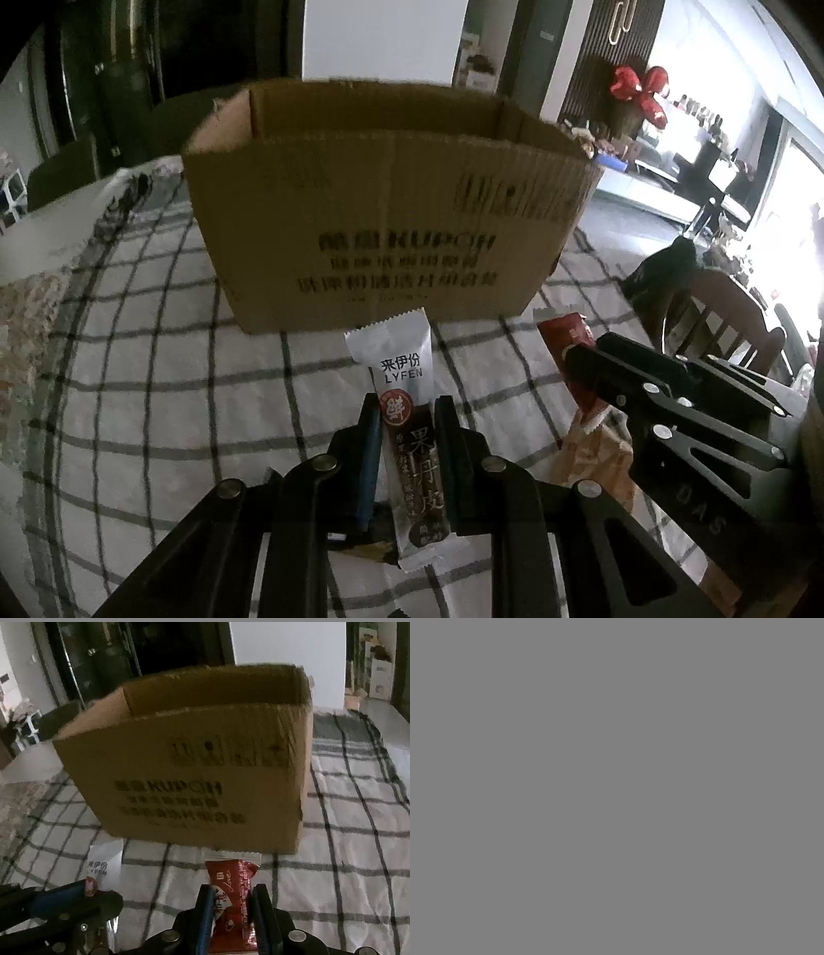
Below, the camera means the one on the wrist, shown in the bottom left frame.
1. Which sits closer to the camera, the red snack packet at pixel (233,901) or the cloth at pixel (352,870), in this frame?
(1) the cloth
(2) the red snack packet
(2) the red snack packet
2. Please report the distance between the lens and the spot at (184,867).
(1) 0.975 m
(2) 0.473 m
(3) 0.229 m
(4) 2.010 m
(3) 0.229 m
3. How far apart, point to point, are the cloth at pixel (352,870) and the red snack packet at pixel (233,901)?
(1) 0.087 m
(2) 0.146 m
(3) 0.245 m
(2) 0.146 m
